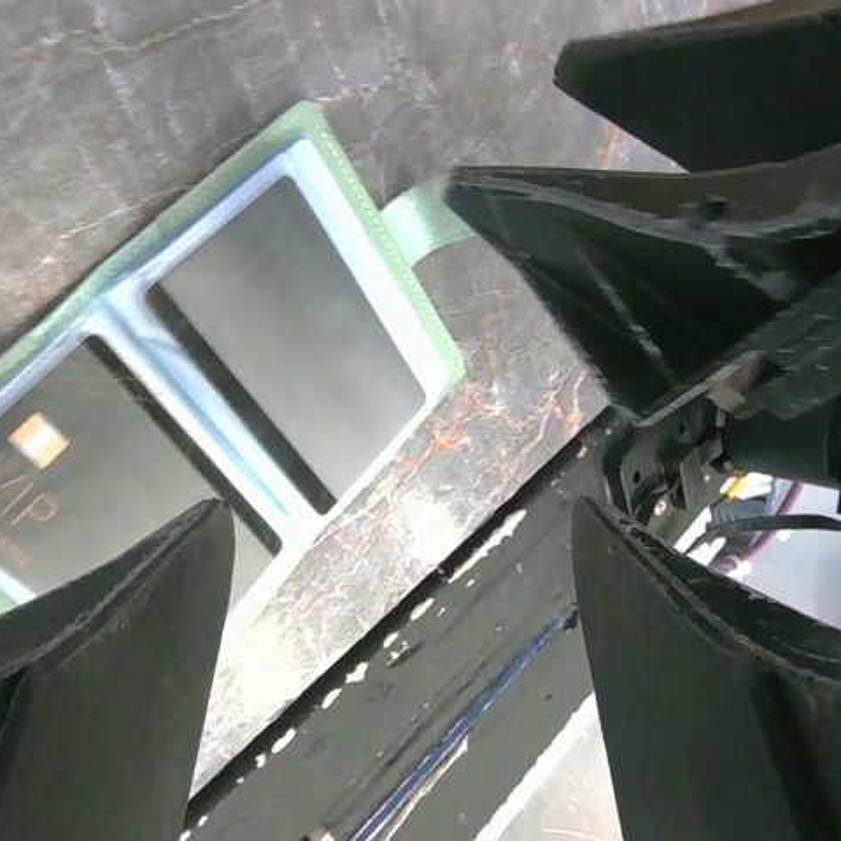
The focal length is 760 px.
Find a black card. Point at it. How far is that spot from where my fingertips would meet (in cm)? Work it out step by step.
Where the fingertips would meet: pixel (399, 517), depth ≈ 14.9 cm
Black card: pixel (79, 472), depth ≈ 18.7 cm
Ahead = object depth − fingertip depth = 18.7 − 14.9 = 3.8 cm
Right of the fingertips ≈ -8.0 cm
Down from the fingertips ≈ -0.6 cm
Distance = √(ahead² + right² + down²) = √(3.8² + (-8.0)² + (-0.6)²) = 8.9 cm
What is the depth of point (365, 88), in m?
0.231
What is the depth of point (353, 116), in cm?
23.0
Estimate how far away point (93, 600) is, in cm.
9.5
